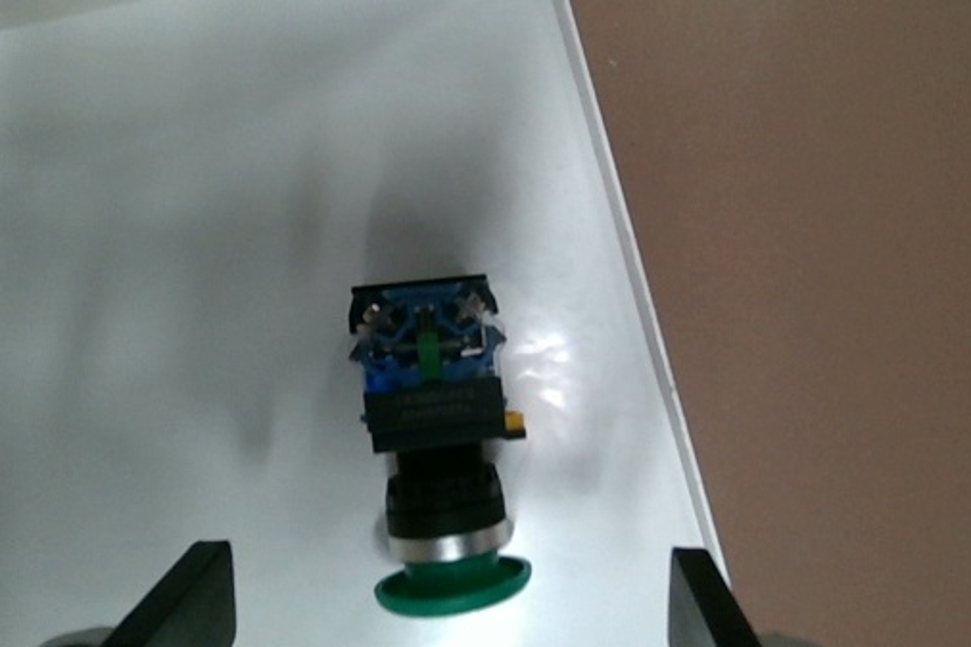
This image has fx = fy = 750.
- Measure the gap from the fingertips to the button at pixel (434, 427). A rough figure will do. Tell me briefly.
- Roughly 4 cm.
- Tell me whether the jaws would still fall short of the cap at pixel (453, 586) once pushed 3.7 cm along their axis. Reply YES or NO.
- NO.
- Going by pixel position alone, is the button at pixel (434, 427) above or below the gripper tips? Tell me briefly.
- In the image, the button at pixel (434, 427) is above the gripper tips.
